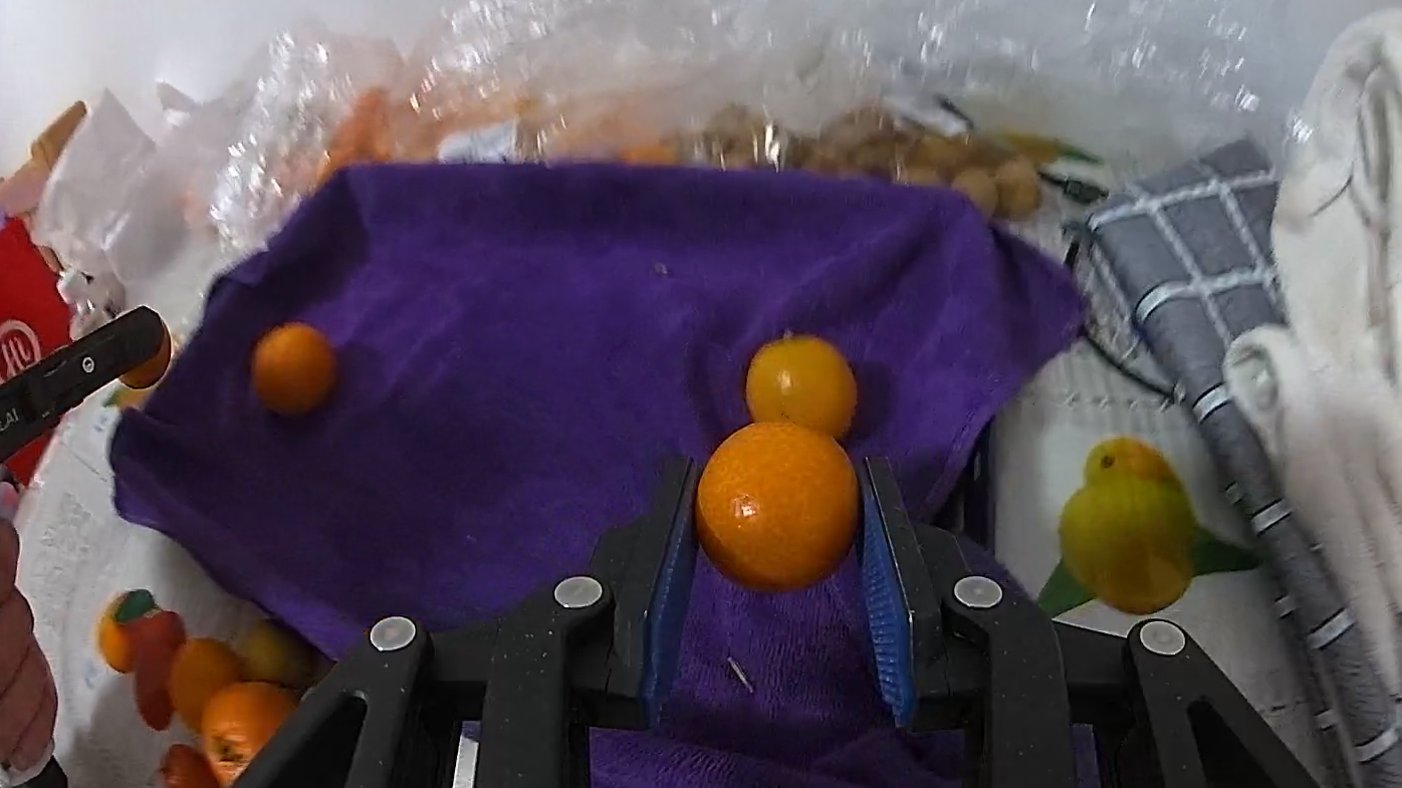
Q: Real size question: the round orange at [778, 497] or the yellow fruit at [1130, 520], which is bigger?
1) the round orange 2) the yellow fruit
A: 2
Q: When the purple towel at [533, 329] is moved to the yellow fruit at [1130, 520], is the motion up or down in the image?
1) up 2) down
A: 2
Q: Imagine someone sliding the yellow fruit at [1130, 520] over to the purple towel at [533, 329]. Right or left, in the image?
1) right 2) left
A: 2
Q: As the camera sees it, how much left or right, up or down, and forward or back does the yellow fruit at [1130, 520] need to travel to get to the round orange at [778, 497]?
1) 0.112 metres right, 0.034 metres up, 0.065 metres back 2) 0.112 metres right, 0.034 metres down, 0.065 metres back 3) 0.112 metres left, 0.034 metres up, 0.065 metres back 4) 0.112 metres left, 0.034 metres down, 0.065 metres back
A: 3
